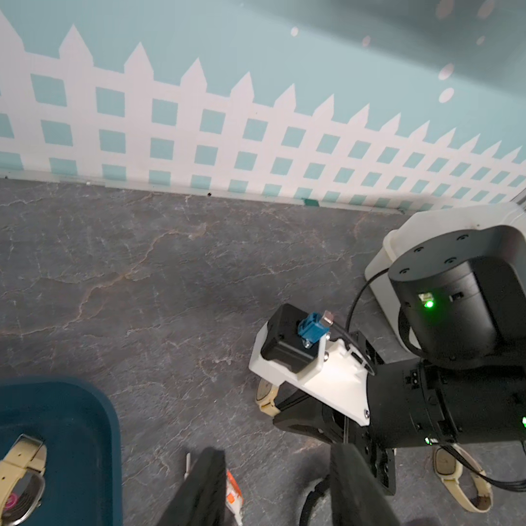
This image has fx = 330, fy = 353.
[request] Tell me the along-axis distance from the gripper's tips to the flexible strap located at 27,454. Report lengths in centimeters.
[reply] That'd be 8.9 centimeters.
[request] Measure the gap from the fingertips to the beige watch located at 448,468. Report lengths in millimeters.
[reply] 373 millimeters in a straight line.
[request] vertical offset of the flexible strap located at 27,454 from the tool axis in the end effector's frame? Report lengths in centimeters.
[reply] The gripper should go 11.4 centimeters down.
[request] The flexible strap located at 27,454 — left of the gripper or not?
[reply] Yes
